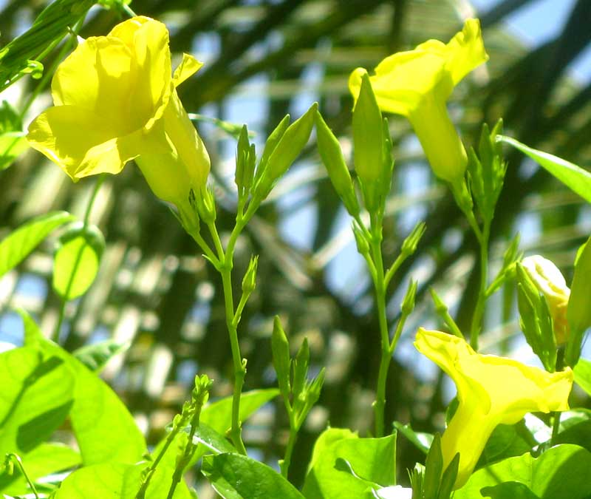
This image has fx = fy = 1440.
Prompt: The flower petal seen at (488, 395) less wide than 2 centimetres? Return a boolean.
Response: False

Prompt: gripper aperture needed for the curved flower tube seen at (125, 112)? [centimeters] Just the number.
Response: 5.3

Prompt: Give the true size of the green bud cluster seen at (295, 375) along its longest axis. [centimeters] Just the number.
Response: 3.4

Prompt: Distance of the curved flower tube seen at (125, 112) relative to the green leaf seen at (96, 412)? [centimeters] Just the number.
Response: 10.4

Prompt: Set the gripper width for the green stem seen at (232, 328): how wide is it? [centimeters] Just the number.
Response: 0.3

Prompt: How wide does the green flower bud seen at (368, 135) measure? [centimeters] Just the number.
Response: 1.0

